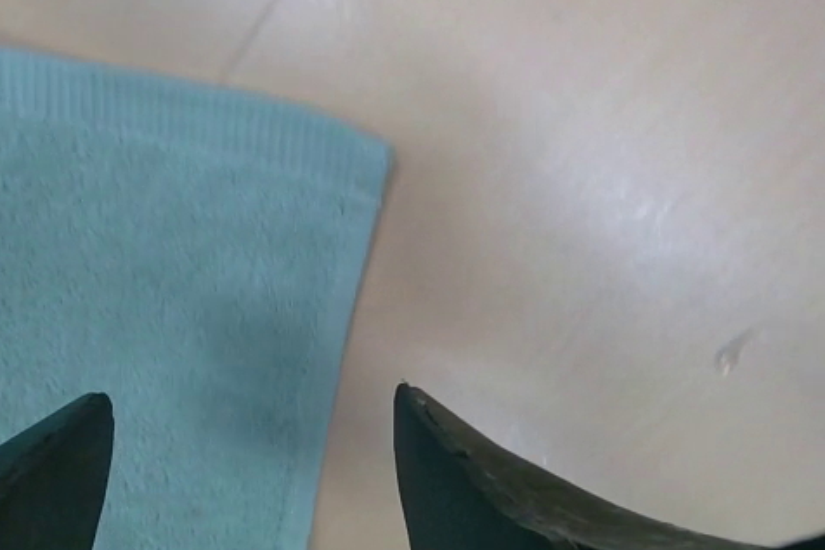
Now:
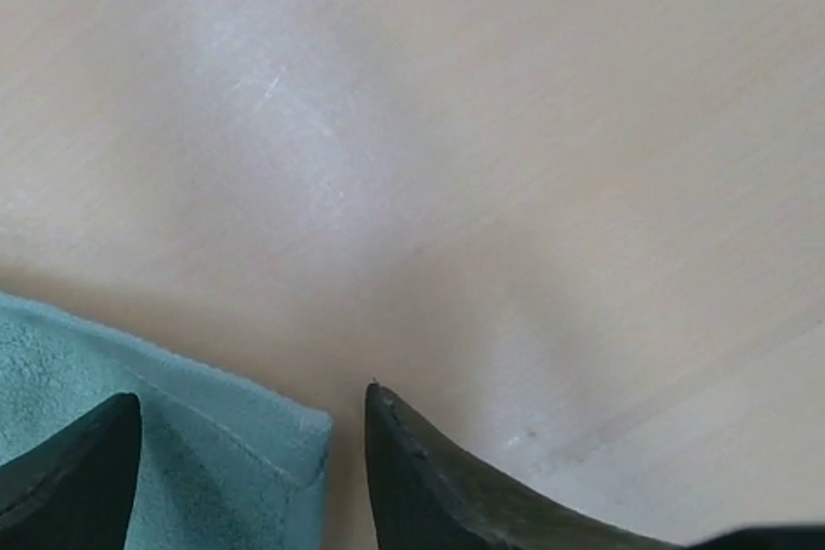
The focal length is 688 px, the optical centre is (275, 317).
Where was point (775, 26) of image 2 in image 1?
out of view
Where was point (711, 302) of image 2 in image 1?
out of view
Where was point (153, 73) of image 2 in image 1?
out of view
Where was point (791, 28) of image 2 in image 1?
out of view
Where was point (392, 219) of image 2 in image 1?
out of view
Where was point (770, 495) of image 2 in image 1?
out of view
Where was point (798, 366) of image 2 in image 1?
out of view
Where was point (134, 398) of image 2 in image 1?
on the gripper
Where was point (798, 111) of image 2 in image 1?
out of view
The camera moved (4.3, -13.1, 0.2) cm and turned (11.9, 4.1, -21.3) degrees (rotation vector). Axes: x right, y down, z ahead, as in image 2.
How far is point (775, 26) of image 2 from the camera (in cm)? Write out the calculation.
In image 1: out of view, so can't triangulate
Estimated depth ≈ 13.5 cm
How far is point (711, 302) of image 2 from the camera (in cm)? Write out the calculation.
In image 1: out of view, so can't triangulate
Estimated depth ≈ 13.8 cm
